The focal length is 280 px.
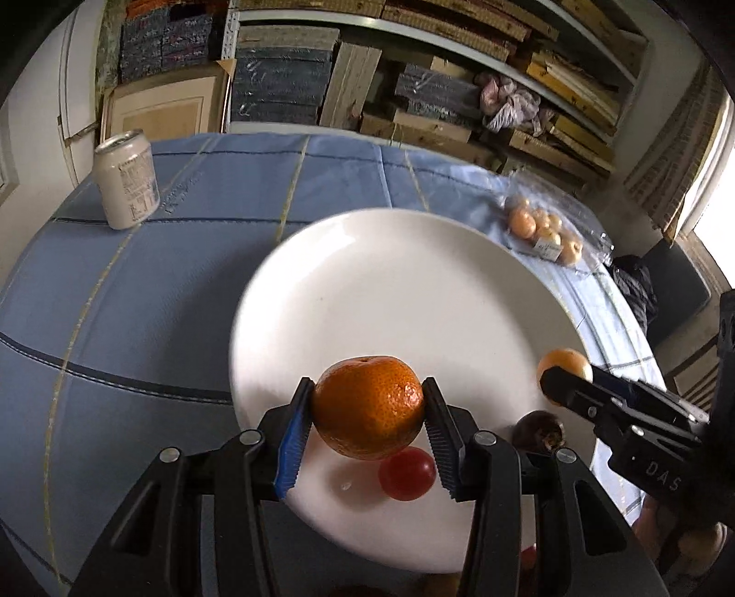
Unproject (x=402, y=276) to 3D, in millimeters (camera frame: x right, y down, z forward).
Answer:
(26, -28, 220)

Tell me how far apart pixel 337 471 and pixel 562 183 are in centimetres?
158.5

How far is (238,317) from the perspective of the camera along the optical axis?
13.2 centimetres

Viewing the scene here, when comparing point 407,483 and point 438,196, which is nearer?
point 407,483

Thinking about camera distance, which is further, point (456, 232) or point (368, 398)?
point (456, 232)

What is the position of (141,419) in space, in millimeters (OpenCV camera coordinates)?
(-132, 62, 115)

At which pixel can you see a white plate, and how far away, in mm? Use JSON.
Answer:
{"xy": [391, 285], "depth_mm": 212}

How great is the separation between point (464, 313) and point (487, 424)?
0.090 metres

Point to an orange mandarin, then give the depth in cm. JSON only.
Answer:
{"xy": [368, 413], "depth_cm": 9.4}

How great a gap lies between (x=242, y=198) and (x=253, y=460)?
0.260 meters

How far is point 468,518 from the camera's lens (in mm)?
117

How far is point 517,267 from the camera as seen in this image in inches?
9.05

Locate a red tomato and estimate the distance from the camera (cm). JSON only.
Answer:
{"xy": [407, 473], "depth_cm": 11.1}

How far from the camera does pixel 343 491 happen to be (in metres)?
0.115

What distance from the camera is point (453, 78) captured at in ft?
2.663

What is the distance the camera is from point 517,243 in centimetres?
32.3

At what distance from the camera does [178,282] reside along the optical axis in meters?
0.176

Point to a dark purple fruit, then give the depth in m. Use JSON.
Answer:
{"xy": [538, 432], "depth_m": 0.136}

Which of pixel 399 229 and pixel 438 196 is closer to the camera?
pixel 399 229

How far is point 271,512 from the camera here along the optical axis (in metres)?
0.110

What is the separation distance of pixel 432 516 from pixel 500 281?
19.8 cm
